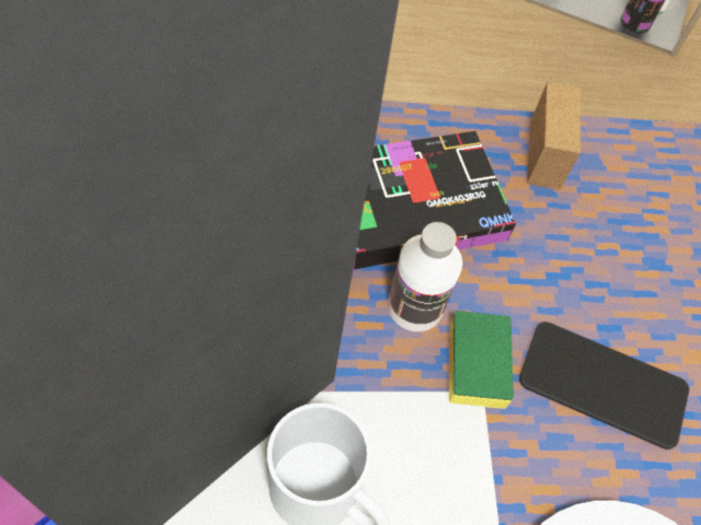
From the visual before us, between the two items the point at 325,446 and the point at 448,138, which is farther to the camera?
the point at 448,138

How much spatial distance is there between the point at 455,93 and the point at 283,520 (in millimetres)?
1388

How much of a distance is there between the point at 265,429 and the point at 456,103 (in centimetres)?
132.1

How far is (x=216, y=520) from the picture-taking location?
0.656 metres

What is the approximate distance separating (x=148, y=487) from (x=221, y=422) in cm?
6.7

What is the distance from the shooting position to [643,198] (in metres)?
0.871

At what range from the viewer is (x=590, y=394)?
0.733 m

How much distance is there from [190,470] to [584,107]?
1547 mm

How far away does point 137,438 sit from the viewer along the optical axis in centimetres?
47.6

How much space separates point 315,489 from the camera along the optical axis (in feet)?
2.202

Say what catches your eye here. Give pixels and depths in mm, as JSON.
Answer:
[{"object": "box", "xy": [554, 136], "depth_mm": 816}, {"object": "mug", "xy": [321, 468], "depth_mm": 681}, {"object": "sponge", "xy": [480, 360], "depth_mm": 719}]

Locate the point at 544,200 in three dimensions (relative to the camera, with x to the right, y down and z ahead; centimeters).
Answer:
(21.9, -7.0, 85.8)

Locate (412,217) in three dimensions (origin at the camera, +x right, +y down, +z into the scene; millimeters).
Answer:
(64, -47, 790)

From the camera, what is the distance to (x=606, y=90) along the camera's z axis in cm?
190.5

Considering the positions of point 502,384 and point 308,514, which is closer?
point 308,514

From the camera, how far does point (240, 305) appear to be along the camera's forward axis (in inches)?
17.64

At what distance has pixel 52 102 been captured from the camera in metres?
0.239

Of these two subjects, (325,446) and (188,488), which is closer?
(188,488)
